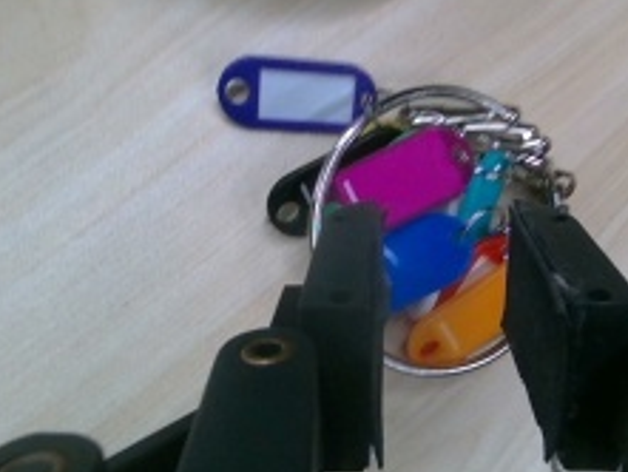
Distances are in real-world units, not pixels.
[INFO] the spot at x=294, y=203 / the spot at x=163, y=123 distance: 5 centimetres
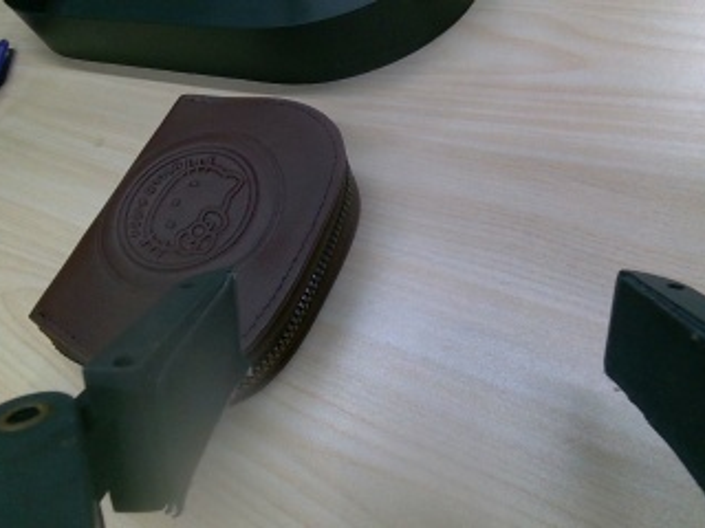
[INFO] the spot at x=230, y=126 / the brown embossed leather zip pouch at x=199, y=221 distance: 4 centimetres
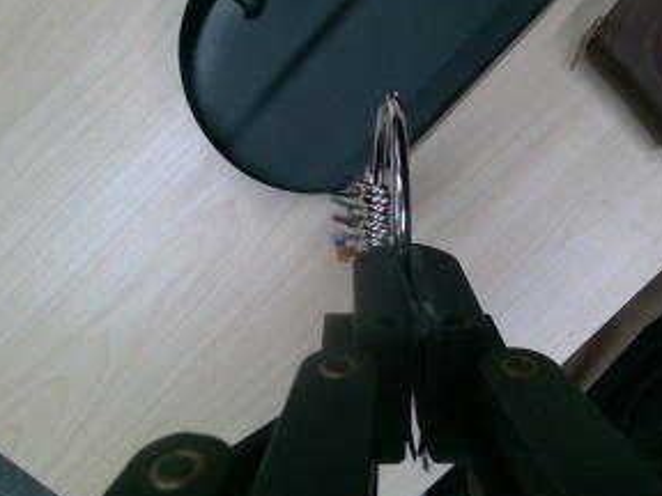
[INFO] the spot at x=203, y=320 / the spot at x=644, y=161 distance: 33 centimetres
